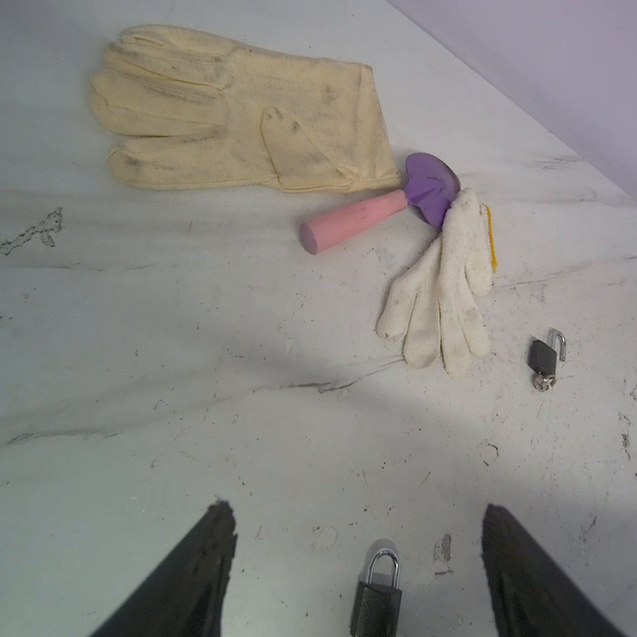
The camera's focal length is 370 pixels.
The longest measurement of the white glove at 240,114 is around 9.6 inches.
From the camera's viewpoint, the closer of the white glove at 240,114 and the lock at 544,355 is the white glove.
